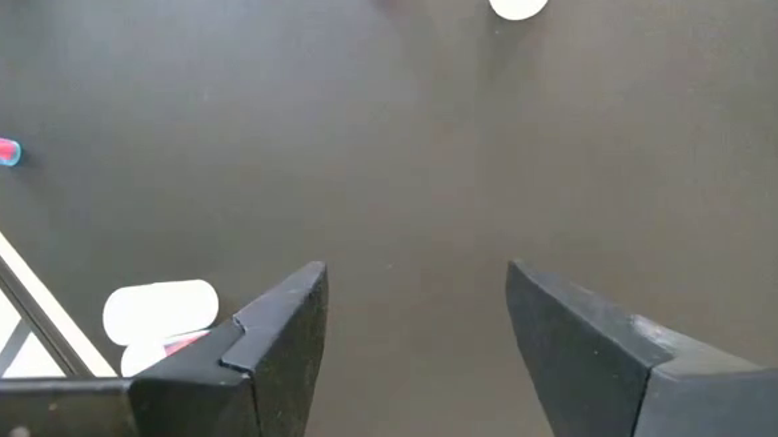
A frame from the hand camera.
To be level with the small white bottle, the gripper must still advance 15.8 centimeters.
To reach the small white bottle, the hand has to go right.
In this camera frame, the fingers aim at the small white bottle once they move up.
